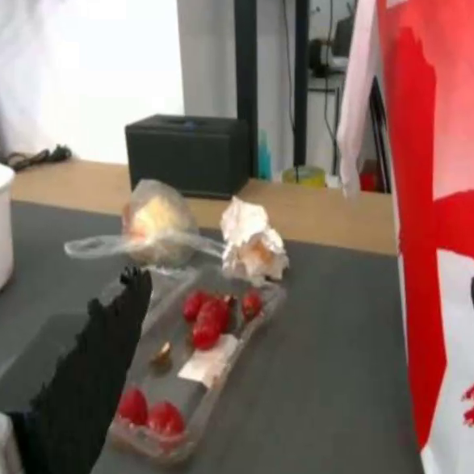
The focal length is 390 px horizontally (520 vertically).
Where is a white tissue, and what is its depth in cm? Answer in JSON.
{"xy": [255, 254], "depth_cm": 47.4}
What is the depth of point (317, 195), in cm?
76.3
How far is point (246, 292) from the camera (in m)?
0.46
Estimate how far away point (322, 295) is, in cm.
46.8
